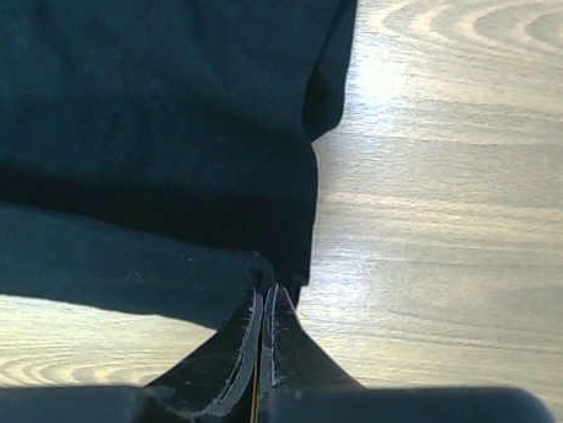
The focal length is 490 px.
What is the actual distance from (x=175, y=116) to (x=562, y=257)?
0.223m

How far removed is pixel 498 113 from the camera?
251mm

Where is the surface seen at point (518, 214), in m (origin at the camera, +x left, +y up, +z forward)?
(-0.128, -0.002, 0.261)

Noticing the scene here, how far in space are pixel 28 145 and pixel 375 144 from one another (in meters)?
0.185

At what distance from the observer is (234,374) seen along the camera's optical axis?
0.082 metres

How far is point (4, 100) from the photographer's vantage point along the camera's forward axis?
25.8cm

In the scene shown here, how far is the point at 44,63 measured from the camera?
25.2 cm

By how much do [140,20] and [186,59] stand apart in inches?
1.15

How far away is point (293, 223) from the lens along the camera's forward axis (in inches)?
10.15

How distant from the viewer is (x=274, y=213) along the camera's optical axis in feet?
0.845

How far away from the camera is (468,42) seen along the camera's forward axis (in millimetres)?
245

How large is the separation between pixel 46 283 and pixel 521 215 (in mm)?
264

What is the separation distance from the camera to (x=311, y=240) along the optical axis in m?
0.262

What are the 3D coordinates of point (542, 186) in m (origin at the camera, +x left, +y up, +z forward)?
(-0.139, 0.013, 0.257)

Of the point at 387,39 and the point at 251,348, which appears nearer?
the point at 251,348

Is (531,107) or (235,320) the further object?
(531,107)

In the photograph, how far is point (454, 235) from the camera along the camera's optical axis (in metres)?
0.265

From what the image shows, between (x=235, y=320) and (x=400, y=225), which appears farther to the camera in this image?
(x=400, y=225)

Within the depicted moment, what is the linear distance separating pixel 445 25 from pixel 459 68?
22 mm

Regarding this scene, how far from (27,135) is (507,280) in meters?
0.274

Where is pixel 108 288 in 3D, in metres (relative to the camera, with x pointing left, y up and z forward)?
(0.096, -0.043, 0.268)
